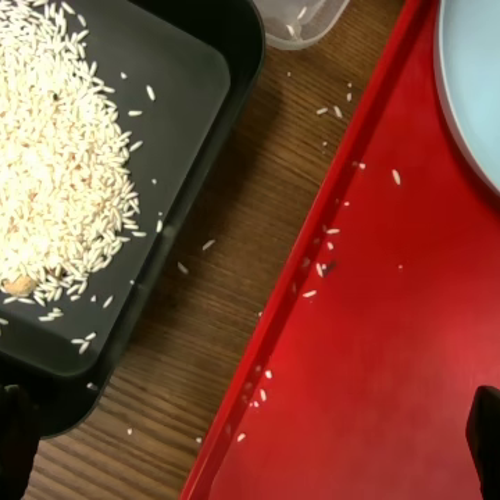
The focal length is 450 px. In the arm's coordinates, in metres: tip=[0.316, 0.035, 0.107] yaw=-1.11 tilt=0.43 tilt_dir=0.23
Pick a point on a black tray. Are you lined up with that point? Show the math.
Black tray: pixel (186, 47)
Where the gripper would land: (224, 313)
Offset right in the image ~ -0.019 m
Offset up in the image ~ 0.121 m
Image right, in the arm's axes = (cos(yaw), sin(yaw)) = (cos(-1.11), sin(-1.11)) = (0.445, -0.896)
Image up, in the arm's axes = (-sin(yaw), cos(yaw)) = (0.896, 0.445)
Move = offset right * image right + offset up * image up = -0.019 * (0.445, -0.896) + 0.121 * (0.896, 0.445) = (0.100, 0.071) m
Goal = tip + move = (0.316, 0.035) + (0.100, 0.071) = (0.416, 0.106) m
Distance to move = sqrt(0.100**2 + 0.071**2) = 0.123 m
Lined up (within 0.02 m)? 0.123 >= 0.02, so no
